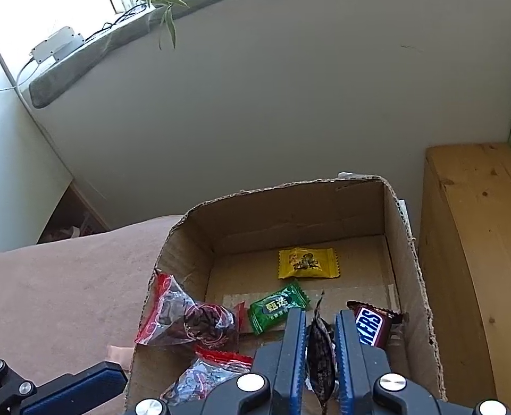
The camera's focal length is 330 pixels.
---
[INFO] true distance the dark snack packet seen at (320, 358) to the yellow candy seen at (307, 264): 14.1 cm
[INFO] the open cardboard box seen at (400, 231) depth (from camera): 19.5 cm
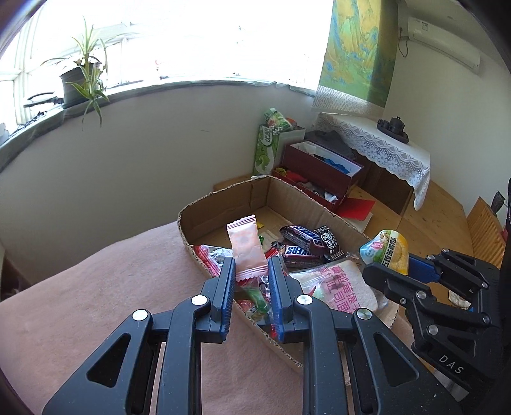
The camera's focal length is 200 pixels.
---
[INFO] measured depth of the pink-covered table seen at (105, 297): 18.3 cm
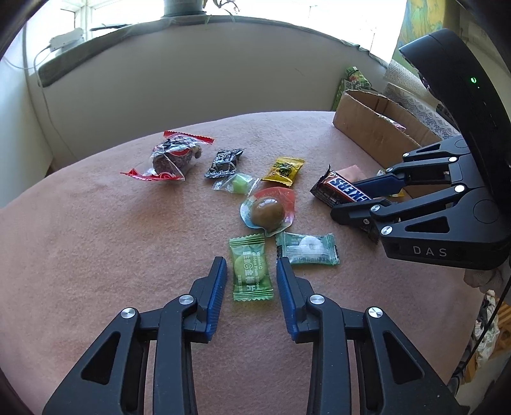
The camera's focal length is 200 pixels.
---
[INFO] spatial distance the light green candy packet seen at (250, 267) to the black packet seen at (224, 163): 9.8 cm
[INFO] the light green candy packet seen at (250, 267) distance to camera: 11.9 cm
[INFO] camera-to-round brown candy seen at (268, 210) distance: 13.8 cm
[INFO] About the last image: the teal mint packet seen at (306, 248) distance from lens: 13.1 cm
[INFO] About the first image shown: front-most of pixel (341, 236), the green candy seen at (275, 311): the green candy seen at (275, 311)
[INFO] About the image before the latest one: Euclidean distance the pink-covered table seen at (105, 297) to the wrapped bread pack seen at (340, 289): 28.3 cm
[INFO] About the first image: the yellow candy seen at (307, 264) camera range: 24.8 cm
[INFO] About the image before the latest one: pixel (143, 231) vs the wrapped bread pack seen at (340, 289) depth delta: 51.9 cm
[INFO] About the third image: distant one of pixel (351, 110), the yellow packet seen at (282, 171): pixel (351, 110)
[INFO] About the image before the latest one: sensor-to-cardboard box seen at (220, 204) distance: 28.2 cm
